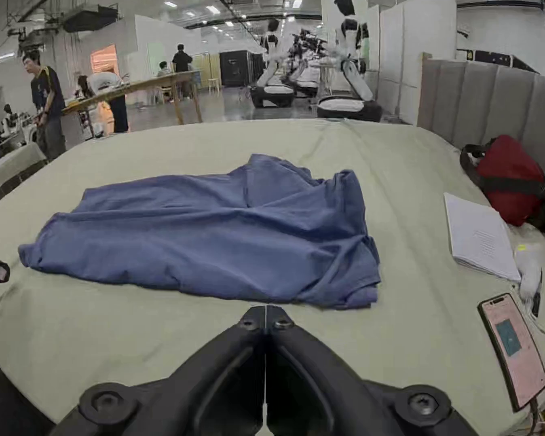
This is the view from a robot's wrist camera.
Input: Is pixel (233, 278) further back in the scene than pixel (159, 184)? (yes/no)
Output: No.
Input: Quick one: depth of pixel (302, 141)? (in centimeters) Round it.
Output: 70cm.
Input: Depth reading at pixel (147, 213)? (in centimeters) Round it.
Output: 36cm.
